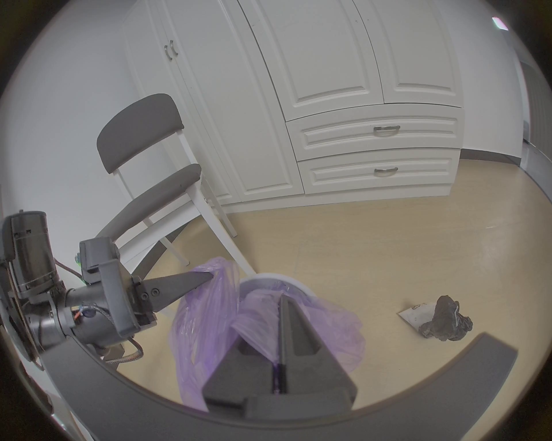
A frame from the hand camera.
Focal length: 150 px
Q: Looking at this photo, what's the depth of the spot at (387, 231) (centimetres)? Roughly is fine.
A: 51 centimetres
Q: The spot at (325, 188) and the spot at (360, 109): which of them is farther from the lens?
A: The spot at (325, 188)
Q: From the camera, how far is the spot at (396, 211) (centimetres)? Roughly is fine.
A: 57 centimetres
